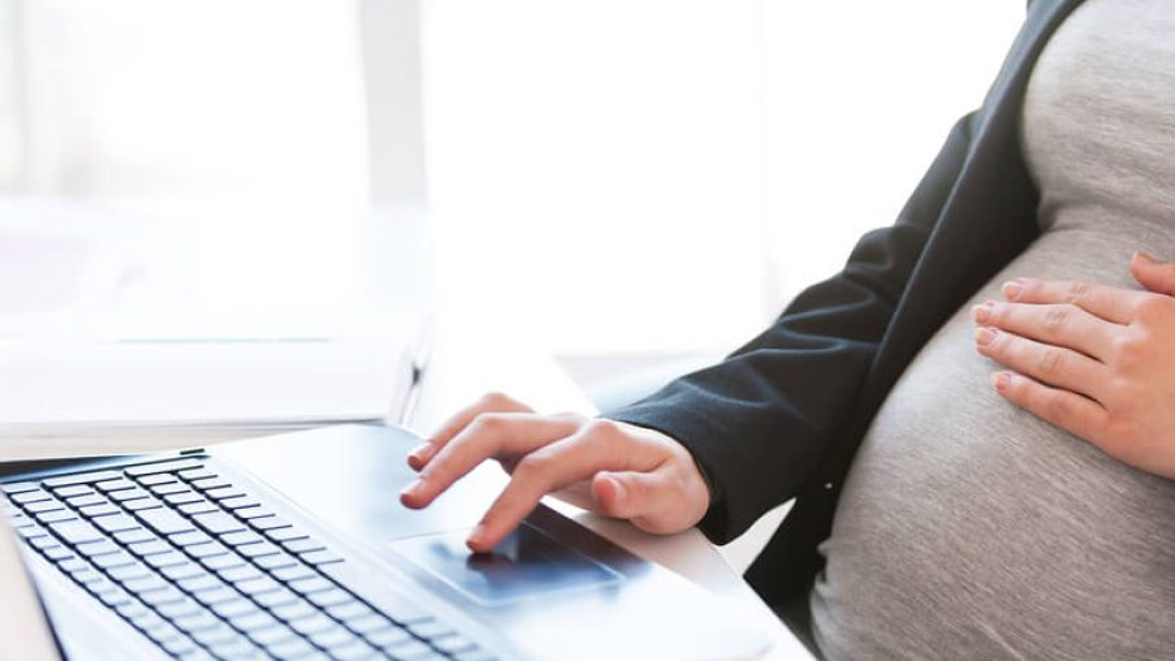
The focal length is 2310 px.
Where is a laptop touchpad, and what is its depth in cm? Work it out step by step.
Pixel: (508, 565)
Endpoints: (392, 547), (620, 574)
Span in the image = sqrt((620 - 392)^2 + (574 - 547)^2) = 230 px
Physical span ≈ 9.5 cm
Distance from the camera = focal length * physical span / span in the image = 2310 * 9.5 / 230 = 95.4 cm
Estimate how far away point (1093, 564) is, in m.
1.178
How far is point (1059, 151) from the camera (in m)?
1.336
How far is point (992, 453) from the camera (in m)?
1.226
